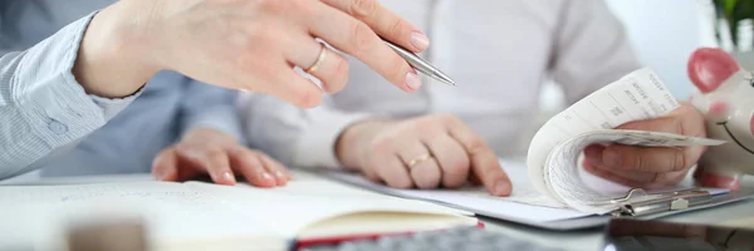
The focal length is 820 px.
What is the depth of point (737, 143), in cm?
71.2
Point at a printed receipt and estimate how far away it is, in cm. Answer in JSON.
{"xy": [600, 128], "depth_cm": 63.8}
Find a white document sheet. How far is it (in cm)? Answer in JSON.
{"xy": [481, 198], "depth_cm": 68.0}
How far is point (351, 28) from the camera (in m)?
0.618
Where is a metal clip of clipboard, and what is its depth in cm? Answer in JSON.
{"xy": [660, 202], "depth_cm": 62.4}
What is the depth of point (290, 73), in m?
0.623
